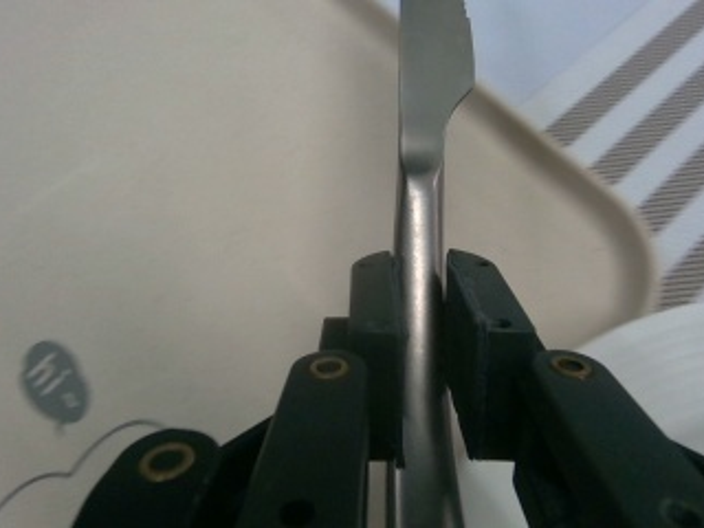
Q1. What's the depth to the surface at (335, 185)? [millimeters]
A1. about 180 millimeters

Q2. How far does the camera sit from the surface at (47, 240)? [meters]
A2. about 0.184 meters

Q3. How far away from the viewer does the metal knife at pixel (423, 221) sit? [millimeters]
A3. about 116 millimeters

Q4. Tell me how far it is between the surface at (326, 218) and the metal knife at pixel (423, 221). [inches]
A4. about 2.6 inches

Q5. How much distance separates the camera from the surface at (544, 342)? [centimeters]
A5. about 15.2 centimeters

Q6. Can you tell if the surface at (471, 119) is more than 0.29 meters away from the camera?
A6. nope

